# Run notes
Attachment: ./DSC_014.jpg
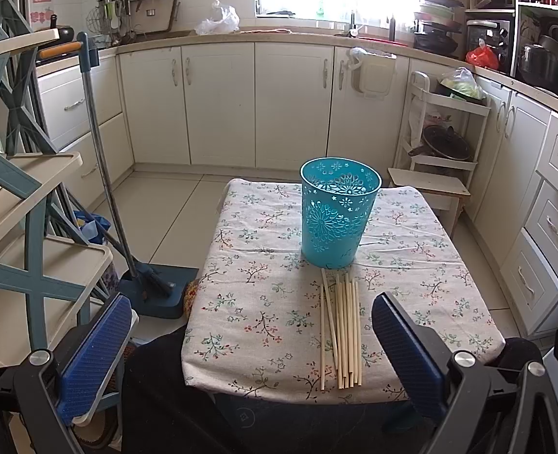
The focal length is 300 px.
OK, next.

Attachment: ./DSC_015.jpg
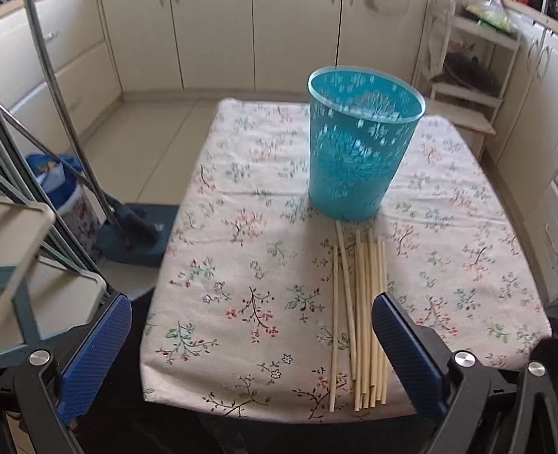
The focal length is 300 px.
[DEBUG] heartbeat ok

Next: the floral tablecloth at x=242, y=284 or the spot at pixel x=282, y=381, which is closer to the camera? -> the spot at pixel x=282, y=381
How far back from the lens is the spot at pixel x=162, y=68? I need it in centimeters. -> 124.5 cm
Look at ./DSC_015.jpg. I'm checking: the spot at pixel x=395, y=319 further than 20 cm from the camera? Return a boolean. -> false
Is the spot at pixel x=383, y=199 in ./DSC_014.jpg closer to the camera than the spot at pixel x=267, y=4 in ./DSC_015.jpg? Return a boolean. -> true
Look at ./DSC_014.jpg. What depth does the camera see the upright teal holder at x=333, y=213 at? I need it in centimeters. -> 44.0 cm
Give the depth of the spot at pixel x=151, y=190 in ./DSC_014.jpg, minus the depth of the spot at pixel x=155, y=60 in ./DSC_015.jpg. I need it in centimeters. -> 30.8 cm
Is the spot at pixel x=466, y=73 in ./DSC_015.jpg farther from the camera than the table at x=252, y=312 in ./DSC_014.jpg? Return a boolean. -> true
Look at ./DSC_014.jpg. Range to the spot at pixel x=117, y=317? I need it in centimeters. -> 9.5 cm
